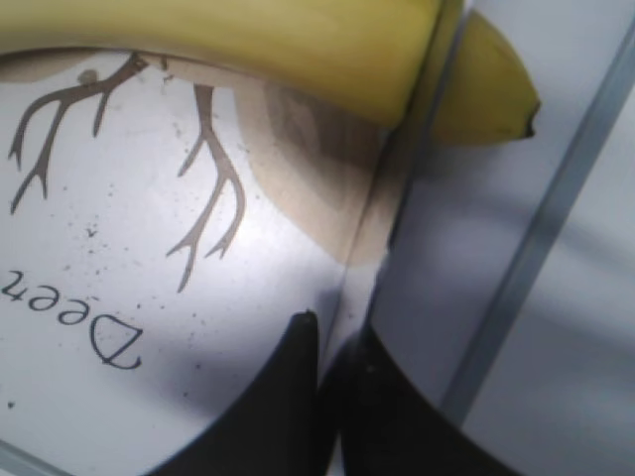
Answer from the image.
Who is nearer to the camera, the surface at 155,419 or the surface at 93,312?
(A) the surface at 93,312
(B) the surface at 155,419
(B) the surface at 155,419
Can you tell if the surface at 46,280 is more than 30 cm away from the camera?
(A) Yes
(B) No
(B) No
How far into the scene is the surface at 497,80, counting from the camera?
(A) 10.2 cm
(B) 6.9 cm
(A) 10.2 cm
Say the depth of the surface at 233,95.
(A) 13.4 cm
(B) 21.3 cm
(A) 13.4 cm
